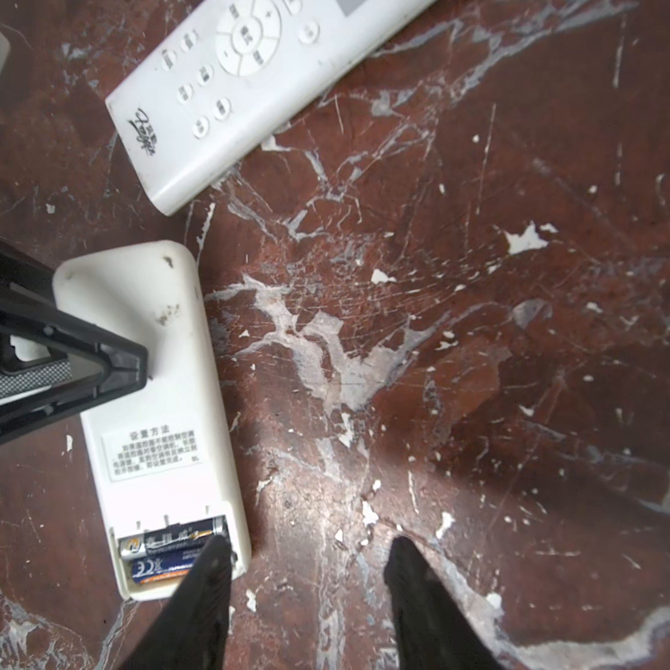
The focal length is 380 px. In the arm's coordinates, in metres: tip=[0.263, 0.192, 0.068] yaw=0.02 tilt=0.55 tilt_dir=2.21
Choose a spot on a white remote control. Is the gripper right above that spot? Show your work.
White remote control: at (154, 417)
Going straight down, the gripper lands at: (351, 468)
Offset right in the image: about -0.074 m
Offset up in the image: about 0.019 m
Image right, in the arm's axes = (cos(yaw), sin(yaw)) = (cos(0.02), sin(0.02)) = (1.000, 0.020)
Image up, in the arm's axes = (-sin(yaw), cos(yaw)) = (-0.020, 1.000)
Move = offset right * image right + offset up * image up = -0.074 * (1.000, 0.020) + 0.019 * (-0.020, 1.000) = (-0.074, 0.018) m
New position = tip + move = (0.263, 0.192) + (-0.074, 0.018) = (0.189, 0.210) m
Length of the move = sqrt((-0.074)^2 + 0.018^2) = 0.076 m
Lined up (within 0.02 m)? 0.076 >= 0.02, so no
